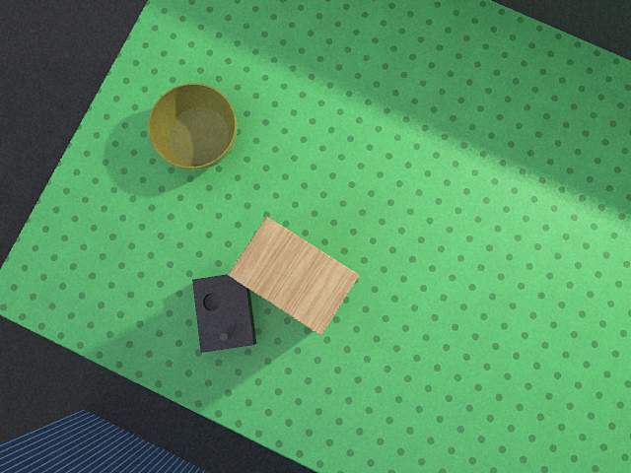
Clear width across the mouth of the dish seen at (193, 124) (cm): 11.7
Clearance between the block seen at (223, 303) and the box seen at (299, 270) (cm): 0.9
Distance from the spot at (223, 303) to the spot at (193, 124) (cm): 26.5
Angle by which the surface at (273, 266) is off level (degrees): 0
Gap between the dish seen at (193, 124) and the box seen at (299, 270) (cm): 14.1
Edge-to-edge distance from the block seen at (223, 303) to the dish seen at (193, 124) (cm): 14.8
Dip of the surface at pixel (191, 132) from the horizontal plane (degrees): 0
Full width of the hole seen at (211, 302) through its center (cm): 2.4
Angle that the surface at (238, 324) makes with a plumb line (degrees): 90
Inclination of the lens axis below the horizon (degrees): 82
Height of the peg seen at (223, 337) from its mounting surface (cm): 3.6
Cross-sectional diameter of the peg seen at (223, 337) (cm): 1.0
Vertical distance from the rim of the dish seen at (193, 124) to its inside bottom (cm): 4.5
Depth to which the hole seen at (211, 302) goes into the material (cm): 1.4
